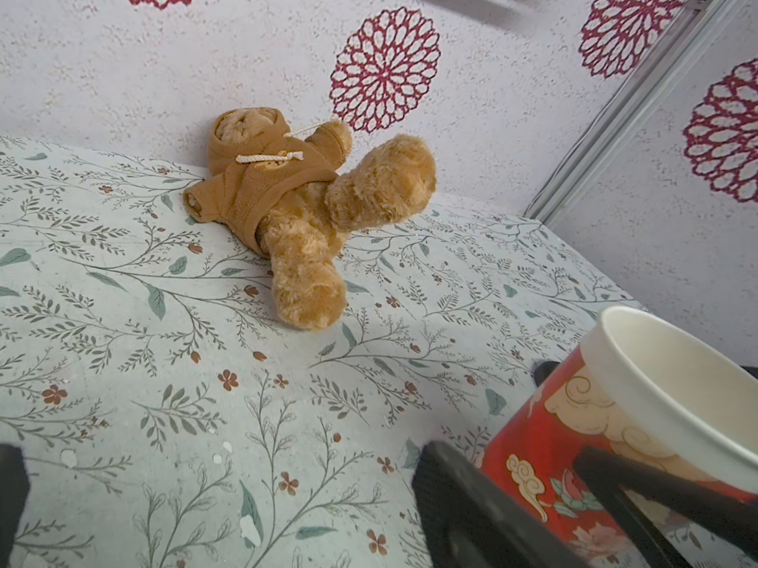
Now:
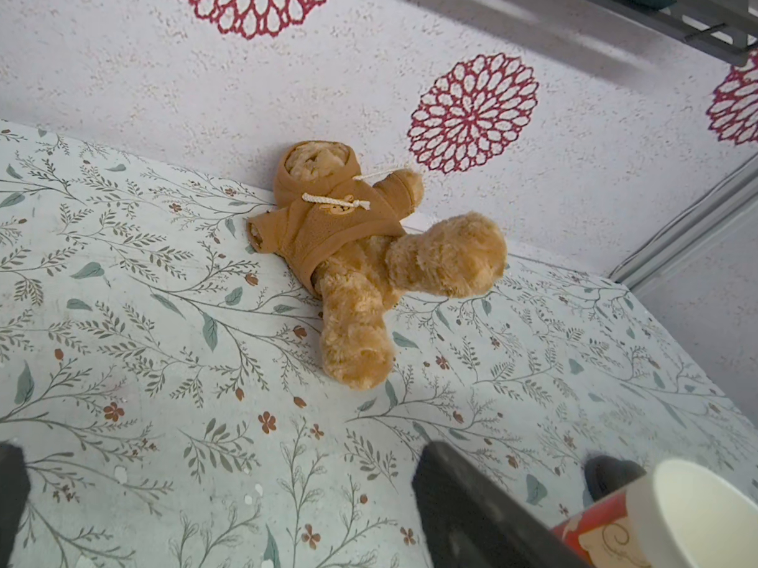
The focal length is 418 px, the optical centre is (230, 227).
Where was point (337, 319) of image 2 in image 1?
[285, 263]
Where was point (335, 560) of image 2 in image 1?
[317, 501]
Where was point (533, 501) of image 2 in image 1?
[494, 411]
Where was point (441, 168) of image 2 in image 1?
[364, 127]
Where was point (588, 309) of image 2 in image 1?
[512, 242]
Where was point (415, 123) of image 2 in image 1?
[335, 84]
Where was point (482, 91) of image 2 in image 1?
[391, 46]
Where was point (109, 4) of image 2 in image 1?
out of view
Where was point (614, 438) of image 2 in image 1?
[553, 346]
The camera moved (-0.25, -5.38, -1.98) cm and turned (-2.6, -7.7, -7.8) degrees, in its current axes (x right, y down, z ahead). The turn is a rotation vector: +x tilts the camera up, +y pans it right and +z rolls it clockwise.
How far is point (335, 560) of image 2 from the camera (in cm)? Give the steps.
Match in image 1: (317, 501)
Lens distortion: small, but non-square pixels can throw off triangulation
Depth: about 29.1 cm
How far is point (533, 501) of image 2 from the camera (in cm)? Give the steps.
Match in image 1: (494, 411)
Lens distortion: small, but non-square pixels can throw off triangulation
Depth: about 36.7 cm
